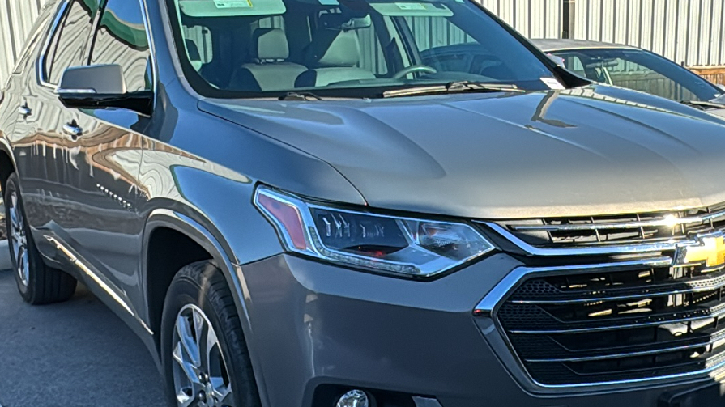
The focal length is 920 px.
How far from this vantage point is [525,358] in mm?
2397

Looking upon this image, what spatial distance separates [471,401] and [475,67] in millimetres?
1933

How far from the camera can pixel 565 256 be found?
239 cm

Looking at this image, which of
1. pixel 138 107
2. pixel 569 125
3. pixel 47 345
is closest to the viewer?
pixel 569 125

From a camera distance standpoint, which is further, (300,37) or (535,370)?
(300,37)

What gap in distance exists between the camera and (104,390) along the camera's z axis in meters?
4.45

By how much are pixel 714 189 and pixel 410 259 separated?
3.16ft

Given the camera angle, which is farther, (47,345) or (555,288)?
(47,345)

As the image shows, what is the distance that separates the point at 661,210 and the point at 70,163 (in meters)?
2.91

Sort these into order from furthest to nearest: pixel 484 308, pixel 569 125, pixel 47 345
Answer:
pixel 47 345 → pixel 569 125 → pixel 484 308

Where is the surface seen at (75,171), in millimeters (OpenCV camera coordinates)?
(-1311, -145, 4321)

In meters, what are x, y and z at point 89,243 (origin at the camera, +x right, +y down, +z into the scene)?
(-1.24, 0.19, 4.29)

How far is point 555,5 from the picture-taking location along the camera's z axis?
587 inches

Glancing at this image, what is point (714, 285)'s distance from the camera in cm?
257

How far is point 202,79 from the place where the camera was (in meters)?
3.44

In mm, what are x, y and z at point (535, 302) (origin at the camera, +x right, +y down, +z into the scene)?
(455, 260, 2378)

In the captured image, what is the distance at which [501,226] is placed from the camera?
2397 mm

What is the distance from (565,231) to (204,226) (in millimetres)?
1120

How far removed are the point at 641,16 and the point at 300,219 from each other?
14.6m

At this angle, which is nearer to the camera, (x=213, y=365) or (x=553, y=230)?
(x=553, y=230)

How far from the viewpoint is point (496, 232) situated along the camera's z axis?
7.84 ft

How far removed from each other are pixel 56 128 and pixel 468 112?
2.45 m

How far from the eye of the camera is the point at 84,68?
3599 mm
